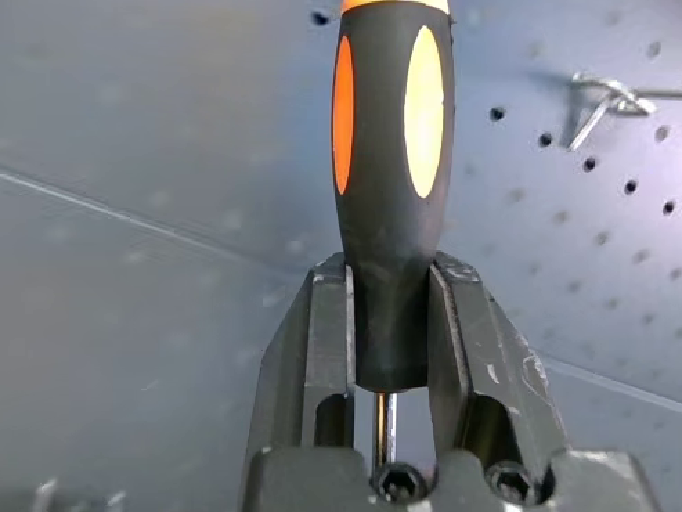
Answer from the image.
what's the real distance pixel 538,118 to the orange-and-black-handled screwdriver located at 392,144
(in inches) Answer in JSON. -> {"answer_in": 4.7}
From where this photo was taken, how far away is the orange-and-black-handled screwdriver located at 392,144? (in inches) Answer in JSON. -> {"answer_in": 4.1}
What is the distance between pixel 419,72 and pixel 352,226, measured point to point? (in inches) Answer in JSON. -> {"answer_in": 1.3}
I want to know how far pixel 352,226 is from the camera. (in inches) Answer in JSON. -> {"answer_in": 4.5}
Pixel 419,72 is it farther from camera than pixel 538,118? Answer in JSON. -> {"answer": false}
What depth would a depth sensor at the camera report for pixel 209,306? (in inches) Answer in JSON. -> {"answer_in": 7.7}
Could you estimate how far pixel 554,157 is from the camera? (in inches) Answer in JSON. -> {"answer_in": 8.3}
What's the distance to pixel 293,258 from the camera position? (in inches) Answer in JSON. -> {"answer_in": 7.8}
